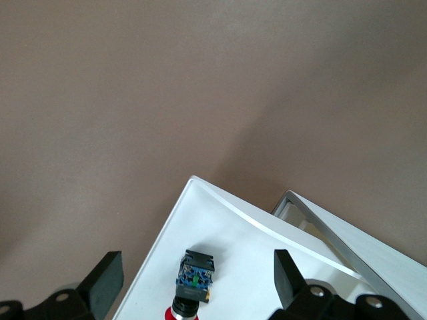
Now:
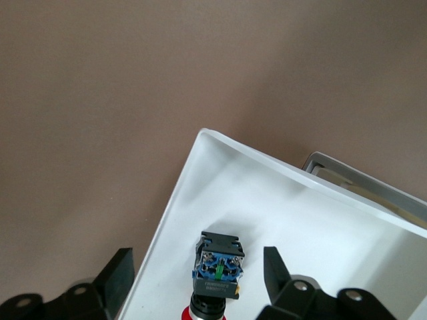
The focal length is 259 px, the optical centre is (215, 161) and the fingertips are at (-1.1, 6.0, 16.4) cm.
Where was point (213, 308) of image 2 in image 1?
[188, 308]
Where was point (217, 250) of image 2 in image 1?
[195, 265]
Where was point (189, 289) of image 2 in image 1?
[172, 292]
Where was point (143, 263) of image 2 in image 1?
[140, 270]
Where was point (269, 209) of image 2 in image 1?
[238, 237]
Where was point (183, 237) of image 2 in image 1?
[172, 252]
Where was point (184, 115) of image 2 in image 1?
[183, 152]
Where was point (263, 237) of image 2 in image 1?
[232, 258]
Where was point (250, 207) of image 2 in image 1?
[224, 234]
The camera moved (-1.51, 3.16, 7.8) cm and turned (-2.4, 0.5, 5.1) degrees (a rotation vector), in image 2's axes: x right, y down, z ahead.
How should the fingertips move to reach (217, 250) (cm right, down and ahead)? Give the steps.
Same point in image 1: (195, 265)
Lens distortion: small
Without the rotation = (195, 265) rotated by (2.4, -0.5, -5.1) degrees = (202, 254)
Parallax in x = 202 − 217 = -15 px
Pixels from centre = 202 − 215 = -13 px
Depth = (focal length × move right − pixels from centre × move ahead) / parallax = (259 × (-1.51) − (-13) × 7.8) / (-15) = (-391.09 − (-101.4)) / (-15) = -289.69 / (-15) = 19.3 cm
Right of the camera = (x − centre x) × depth / focal length = (217 − 215) × 19.3 / 259 = 0.1 cm
Down from the camera = (y − centre y) × depth / focal length = (250 − 161) × 19.3 / 259 = 6.6 cm
From the fingertips = (right, down, depth) − fingertips = (0.1, 6.6, 19.3) − (-1.1, 6.0, 16.4) = (1.2, 0.6, 2.9) cm
Between the fingers? no
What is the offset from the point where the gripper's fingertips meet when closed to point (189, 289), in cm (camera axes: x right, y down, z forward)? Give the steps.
Same point in image 1: (172, 292)
Lens distortion: small
Without the rotation = (172, 292) rotated by (2.4, -0.5, -5.1) degrees = (182, 282)
Parallax in x = 182 − 189 = -7 px, too small to triangulate
Depth by eye ≈ 23.3 cm
Right of the camera ≈ -2.4 cm
Down from the camera ≈ 11.7 cm
From the fingertips = (right, down, depth) − fingertips = (-2.4, 11.7, 23.3) − (-1.1, 6.0, 16.4) = (-1.3, 5.7, 6.9) cm
Between the fingers? no
